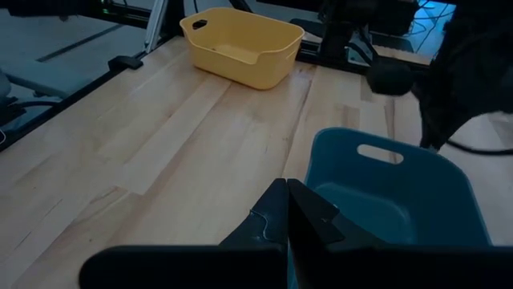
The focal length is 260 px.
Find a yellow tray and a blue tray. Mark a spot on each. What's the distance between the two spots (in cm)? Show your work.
Yellow tray: at (244, 43), depth ≈ 54.2 cm
Blue tray: at (406, 200), depth ≈ 28.9 cm
Difference across the image ≈ 33.6 cm
Depth difference = 54.2 - 28.9 = 25.3 cm
Straight-line distance = √(difference across the image² + depth difference²) = √(33.6² + 25.3²) = 42.1 cm
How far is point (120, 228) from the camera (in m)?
0.256
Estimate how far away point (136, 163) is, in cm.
31.8
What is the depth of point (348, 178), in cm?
30.4
